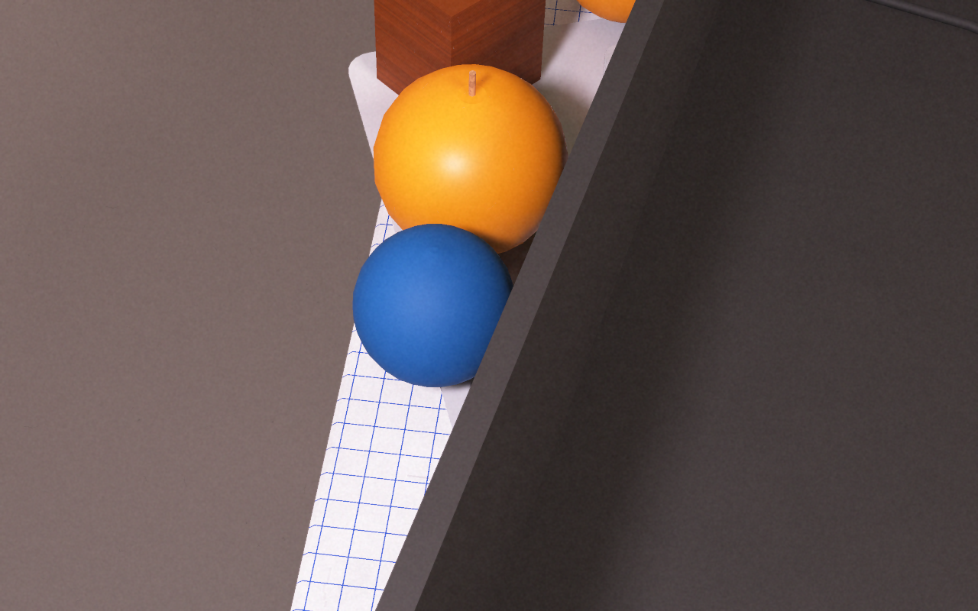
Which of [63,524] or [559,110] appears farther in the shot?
[63,524]

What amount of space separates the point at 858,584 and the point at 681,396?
0.093 meters

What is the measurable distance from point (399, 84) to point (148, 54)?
1.308 metres

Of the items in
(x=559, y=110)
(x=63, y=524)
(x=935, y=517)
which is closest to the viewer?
(x=935, y=517)

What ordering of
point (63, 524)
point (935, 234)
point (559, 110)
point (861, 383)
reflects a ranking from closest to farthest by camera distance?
point (861, 383)
point (935, 234)
point (559, 110)
point (63, 524)

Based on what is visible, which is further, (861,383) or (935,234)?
(935,234)

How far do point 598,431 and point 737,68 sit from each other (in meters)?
0.205

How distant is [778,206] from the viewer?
0.644 metres

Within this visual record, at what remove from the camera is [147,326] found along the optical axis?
1.650 m

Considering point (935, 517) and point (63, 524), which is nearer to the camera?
point (935, 517)

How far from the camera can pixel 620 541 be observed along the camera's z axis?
0.542 meters

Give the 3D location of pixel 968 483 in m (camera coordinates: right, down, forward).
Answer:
(0.165, 0.061, 0.560)

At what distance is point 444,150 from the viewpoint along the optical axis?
0.577 m

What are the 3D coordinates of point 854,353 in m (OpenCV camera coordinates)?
(0.134, 0.017, 0.597)

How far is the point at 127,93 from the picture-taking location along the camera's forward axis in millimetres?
1874

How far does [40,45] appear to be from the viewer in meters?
1.924

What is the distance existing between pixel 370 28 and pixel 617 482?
4.815 ft

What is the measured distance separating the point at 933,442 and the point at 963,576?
0.054 meters

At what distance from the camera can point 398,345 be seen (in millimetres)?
549

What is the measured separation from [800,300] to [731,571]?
12.4 centimetres

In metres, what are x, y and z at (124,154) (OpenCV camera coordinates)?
(-0.405, -0.168, 1.809)

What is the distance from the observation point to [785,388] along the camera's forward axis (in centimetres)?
58.5

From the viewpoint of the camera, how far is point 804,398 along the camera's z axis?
1.911 feet
